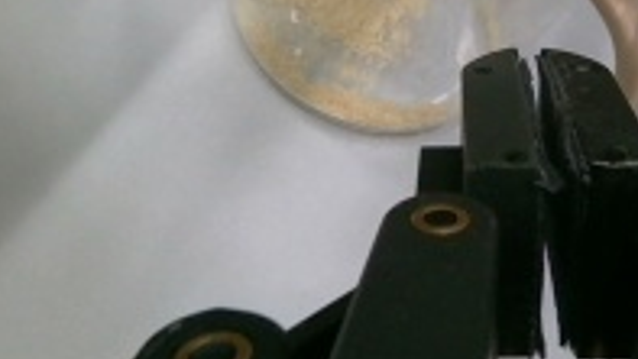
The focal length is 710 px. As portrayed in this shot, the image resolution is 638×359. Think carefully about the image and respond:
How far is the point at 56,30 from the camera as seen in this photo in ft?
0.582

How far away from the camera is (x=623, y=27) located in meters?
0.104

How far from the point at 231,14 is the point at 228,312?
134 mm

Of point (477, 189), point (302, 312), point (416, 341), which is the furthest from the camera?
point (302, 312)

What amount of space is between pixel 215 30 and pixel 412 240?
5.06 inches

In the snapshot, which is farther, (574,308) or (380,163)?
(380,163)

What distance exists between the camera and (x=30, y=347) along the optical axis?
155mm

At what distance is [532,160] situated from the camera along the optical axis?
0.078m

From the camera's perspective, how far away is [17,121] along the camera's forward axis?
16.9cm

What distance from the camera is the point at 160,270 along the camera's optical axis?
0.538ft

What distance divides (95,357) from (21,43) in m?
0.073

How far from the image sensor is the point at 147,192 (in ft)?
0.554

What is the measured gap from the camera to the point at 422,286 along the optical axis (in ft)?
0.210

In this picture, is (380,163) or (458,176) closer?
(458,176)

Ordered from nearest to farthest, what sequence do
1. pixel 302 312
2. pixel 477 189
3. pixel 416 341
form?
1. pixel 416 341
2. pixel 477 189
3. pixel 302 312

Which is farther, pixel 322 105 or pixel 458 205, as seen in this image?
pixel 322 105

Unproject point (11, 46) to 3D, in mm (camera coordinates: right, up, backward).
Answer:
(-69, 31, -174)

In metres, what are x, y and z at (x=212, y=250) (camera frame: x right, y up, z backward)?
(-0.023, -0.015, -0.168)

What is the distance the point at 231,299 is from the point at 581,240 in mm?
101

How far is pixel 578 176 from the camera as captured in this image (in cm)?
7.7

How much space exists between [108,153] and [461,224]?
0.116 metres

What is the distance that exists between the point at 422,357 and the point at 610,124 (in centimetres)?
4.2

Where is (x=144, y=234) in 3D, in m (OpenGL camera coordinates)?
(-0.037, -0.011, -0.166)
